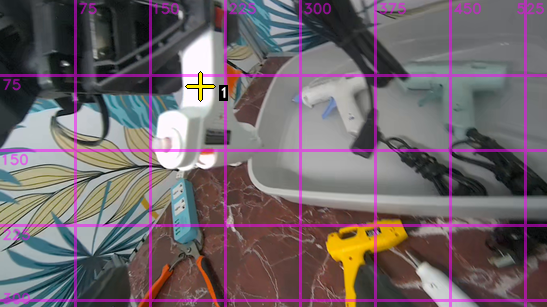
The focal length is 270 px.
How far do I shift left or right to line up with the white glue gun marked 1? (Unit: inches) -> About 0.9 in to the left, I think.
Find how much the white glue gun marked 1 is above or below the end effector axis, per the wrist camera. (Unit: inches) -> Looks like 1.5 in up.
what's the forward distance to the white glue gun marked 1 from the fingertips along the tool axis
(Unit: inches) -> Estimated 3.4 in.
